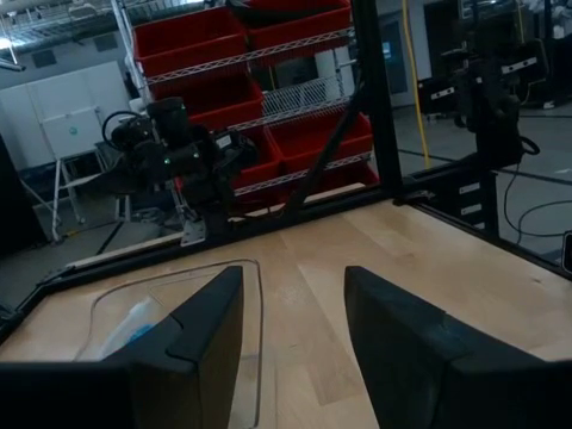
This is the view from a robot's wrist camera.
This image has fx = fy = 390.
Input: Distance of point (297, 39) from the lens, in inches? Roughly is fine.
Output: 86
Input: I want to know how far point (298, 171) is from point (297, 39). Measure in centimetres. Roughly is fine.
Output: 74
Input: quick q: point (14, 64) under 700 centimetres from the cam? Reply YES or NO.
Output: YES
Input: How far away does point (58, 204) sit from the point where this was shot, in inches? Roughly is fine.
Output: 194
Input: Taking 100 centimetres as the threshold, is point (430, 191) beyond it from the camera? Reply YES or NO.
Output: NO
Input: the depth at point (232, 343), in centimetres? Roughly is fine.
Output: 8
